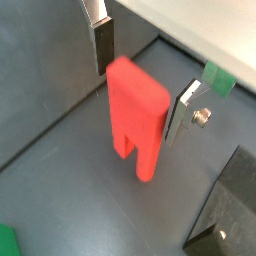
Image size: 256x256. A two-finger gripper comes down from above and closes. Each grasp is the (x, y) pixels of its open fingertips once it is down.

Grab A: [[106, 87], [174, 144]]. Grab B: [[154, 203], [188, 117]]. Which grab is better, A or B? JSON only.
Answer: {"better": "A", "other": "slips"}

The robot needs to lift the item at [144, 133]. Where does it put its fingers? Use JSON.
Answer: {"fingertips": [[100, 92], [177, 138]]}

